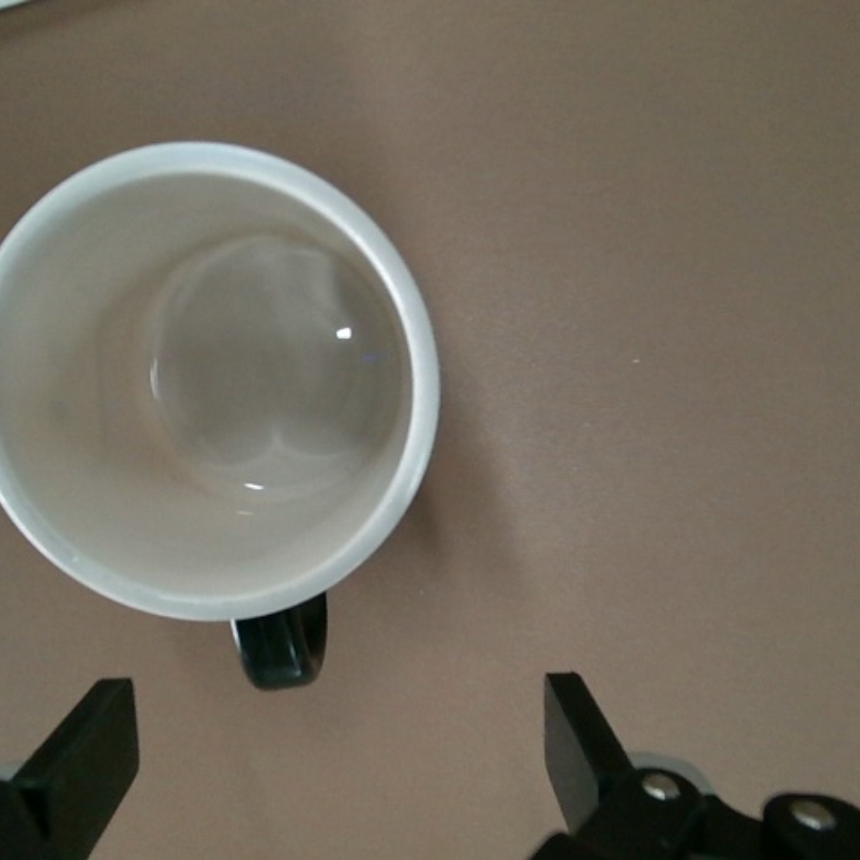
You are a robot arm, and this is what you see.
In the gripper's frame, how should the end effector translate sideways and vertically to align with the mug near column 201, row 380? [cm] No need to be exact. 5 centimetres left / 7 centimetres up
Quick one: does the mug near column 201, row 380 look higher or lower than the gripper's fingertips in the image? higher
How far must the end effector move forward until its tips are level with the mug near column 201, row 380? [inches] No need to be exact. 3 inches
